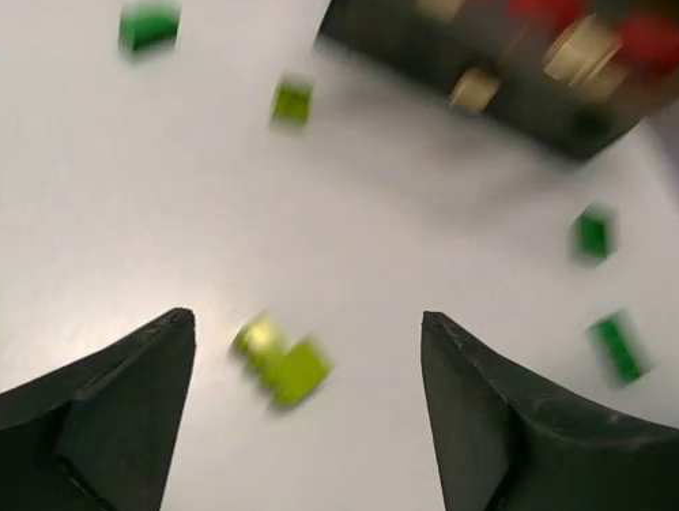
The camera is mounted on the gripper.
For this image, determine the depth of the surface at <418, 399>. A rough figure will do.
44 centimetres.
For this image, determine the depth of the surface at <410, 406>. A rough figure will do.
43 centimetres.
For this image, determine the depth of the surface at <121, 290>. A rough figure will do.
38 centimetres.
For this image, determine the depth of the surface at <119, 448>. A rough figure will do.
10 centimetres.
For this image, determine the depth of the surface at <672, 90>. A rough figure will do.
50 centimetres.
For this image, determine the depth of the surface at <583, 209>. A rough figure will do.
60 centimetres.
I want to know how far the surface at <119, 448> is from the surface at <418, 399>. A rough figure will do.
36 centimetres.
